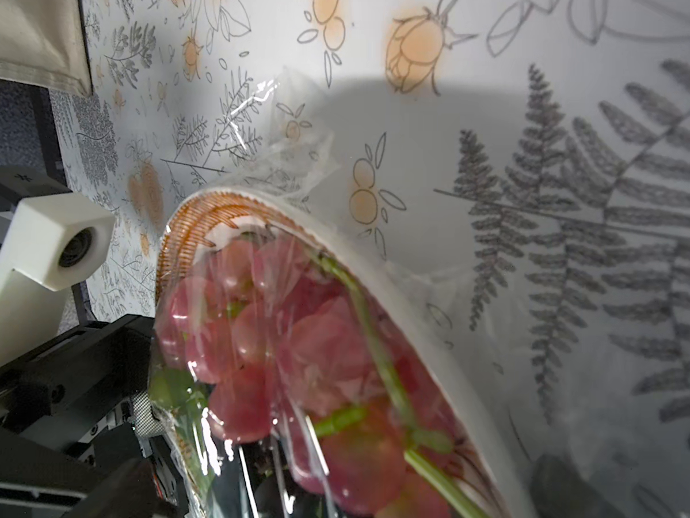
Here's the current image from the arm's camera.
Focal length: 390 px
- closest between pixel column 534, row 155 and pixel column 113, row 177: pixel column 534, row 155
- nearer the camera, pixel column 508, row 137 or pixel column 225, row 68: pixel column 508, row 137
- camera depth of pixel column 681, row 307: 0.075 m
- pixel column 312, row 201 distance from viewpoint: 0.147 m
- direct distance pixel column 225, row 68–pixel column 551, row 103: 0.140 m
- pixel column 113, row 177 / pixel column 312, row 201 distance: 0.279 m
